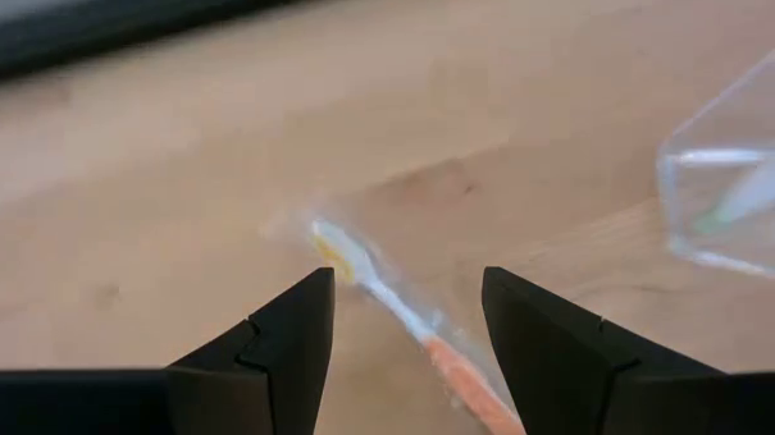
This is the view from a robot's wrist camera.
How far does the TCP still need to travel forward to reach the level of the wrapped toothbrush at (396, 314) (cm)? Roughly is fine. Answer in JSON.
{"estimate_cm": 5}
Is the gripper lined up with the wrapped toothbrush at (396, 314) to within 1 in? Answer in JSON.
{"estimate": false}
